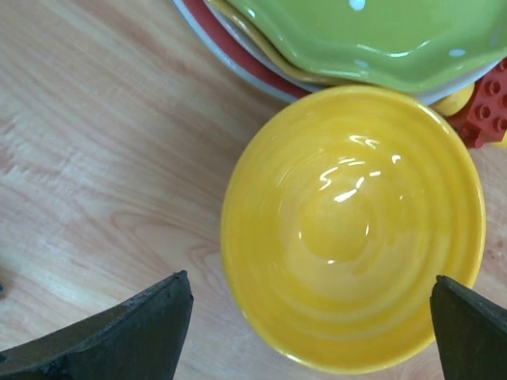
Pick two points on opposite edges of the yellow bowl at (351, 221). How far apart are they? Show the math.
Physical span ≈ 12.2 cm
Edges: (269, 343), (433, 112)
Span in the image = sqrt((433 - 269)^2 + (343 - 112)^2) = 283 px
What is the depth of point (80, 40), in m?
0.197
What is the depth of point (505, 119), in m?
0.254
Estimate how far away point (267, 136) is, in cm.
16.4
